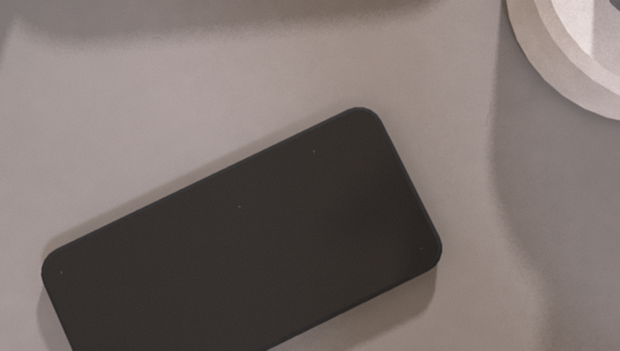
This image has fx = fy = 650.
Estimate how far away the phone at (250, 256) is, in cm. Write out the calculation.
True size ≈ 14.5 cm
Edge pixels: (70, 343), (411, 180)
Size in the image = √((411 - 70)² + (343 - 180)²) = 378 px
Distance = focal length · true size / size in the image = 650 · 14.5 / 378 = 24.9 cm
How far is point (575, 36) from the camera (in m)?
0.231
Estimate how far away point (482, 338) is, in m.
0.255
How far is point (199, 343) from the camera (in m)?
0.248
